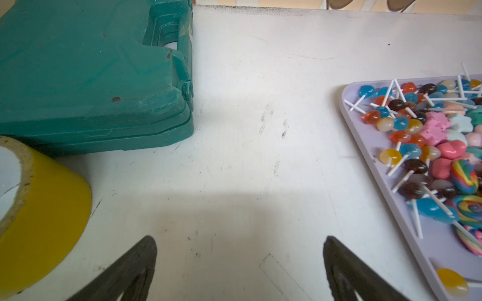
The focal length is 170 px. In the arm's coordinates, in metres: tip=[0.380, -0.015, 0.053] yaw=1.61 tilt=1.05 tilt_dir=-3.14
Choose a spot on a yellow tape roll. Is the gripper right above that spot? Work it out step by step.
Yellow tape roll: pixel (47, 209)
Going straight down, the gripper lands at: (237, 251)
Error right in the image: about -0.122 m
Error up in the image: about 0.020 m
Image right, in the arm's axes = (cos(yaw), sin(yaw)) = (cos(1.61), sin(1.61)) = (-0.039, 0.999)
Image up, in the arm's axes = (-sin(yaw), cos(yaw)) = (-0.999, -0.039)
Move = error right * image right + error up * image up = -0.122 * (-0.039, 0.999) + 0.020 * (-0.999, -0.039) = (-0.015, -0.123) m
Target = tip + move = (0.380, -0.015) + (-0.015, -0.123) = (0.365, -0.138) m
Length of the move = sqrt((-0.015)^2 + (-0.123)^2) = 0.124 m
Lined up (within 0.02 m)? 0.124 >= 0.02, so no
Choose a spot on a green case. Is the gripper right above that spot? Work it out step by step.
Green case: pixel (91, 77)
Going straight down, the gripper lands at: (237, 251)
Error right in the image: about -0.118 m
Error up in the image: about 0.107 m
Image right, in the arm's axes = (cos(yaw), sin(yaw)) = (cos(1.61), sin(1.61)) = (-0.039, 0.999)
Image up, in the arm's axes = (-sin(yaw), cos(yaw)) = (-0.999, -0.039)
Move = error right * image right + error up * image up = -0.118 * (-0.039, 0.999) + 0.107 * (-0.999, -0.039) = (-0.102, -0.122) m
Target = tip + move = (0.380, -0.015) + (-0.102, -0.122) = (0.278, -0.137) m
Length of the move = sqrt((-0.102)^2 + (-0.122)^2) = 0.159 m
Lined up (within 0.02 m)? 0.159 >= 0.02, so no
